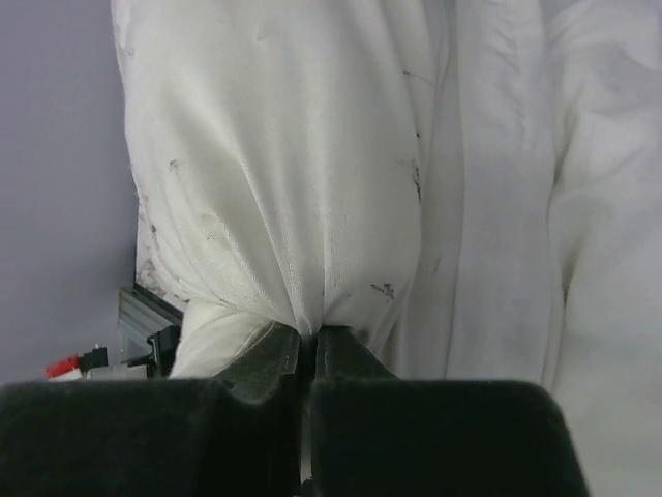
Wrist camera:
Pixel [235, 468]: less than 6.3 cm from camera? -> yes
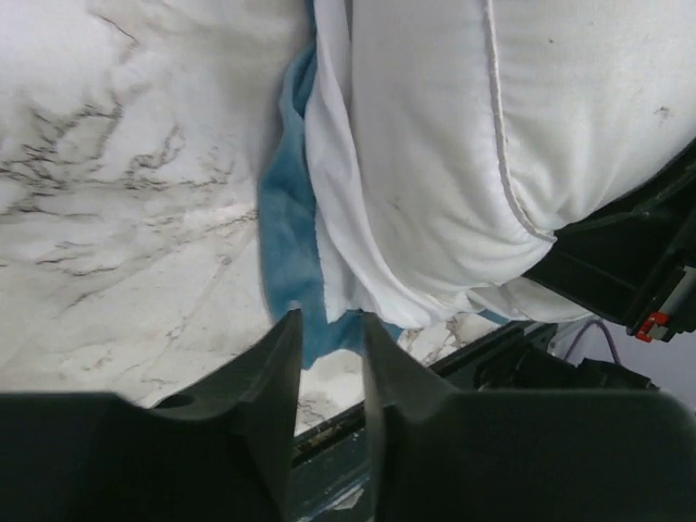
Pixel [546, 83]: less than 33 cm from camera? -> yes
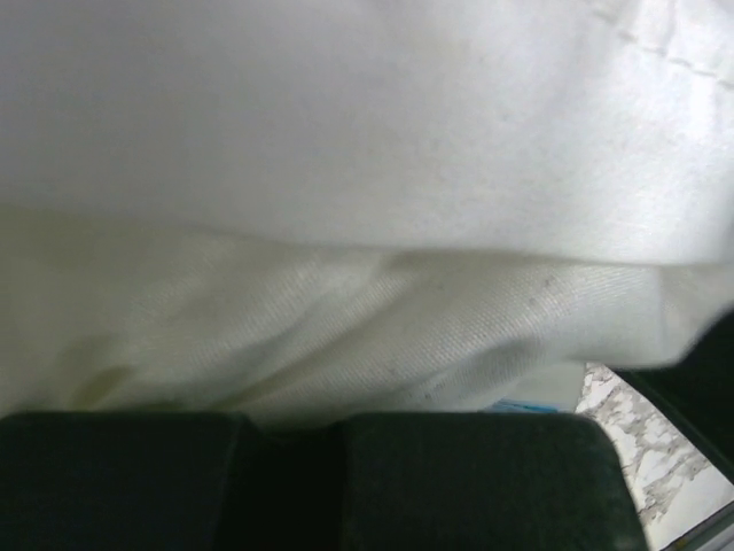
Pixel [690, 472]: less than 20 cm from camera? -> no
